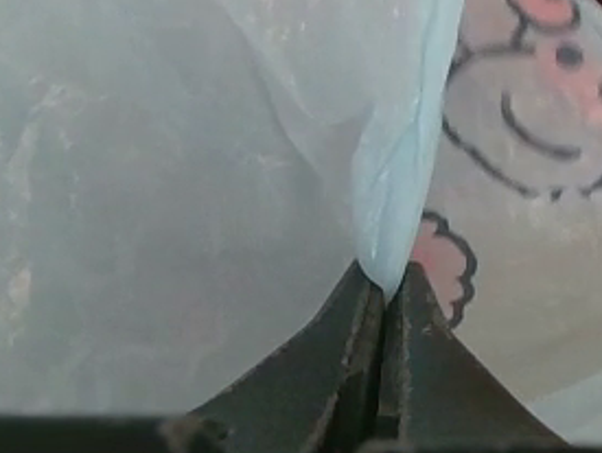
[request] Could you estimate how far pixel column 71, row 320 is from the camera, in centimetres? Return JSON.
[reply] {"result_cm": 26.1}
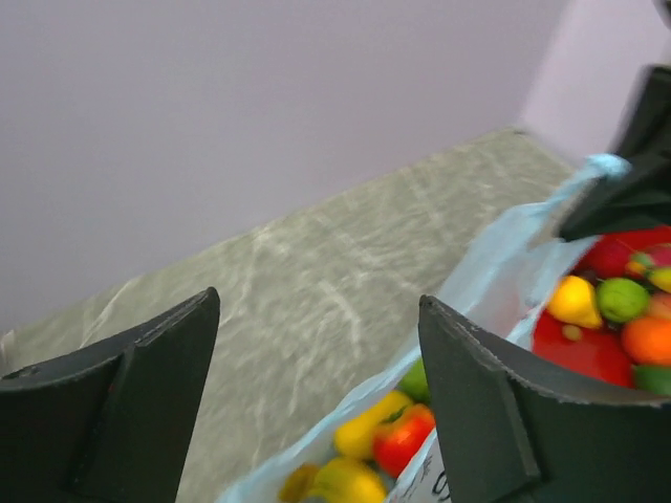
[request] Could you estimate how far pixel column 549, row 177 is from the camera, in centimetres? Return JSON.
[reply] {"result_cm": 90.2}
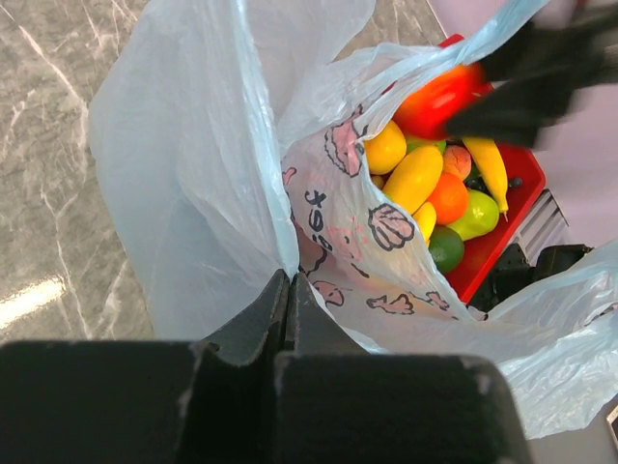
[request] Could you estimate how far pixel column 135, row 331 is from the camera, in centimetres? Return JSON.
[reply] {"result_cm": 36.4}
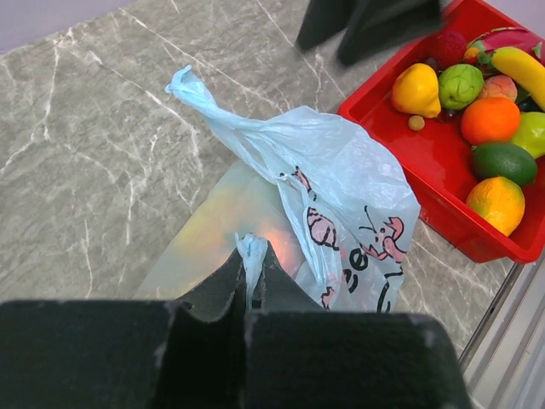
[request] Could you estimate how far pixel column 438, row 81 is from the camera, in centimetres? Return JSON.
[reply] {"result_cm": 53.3}
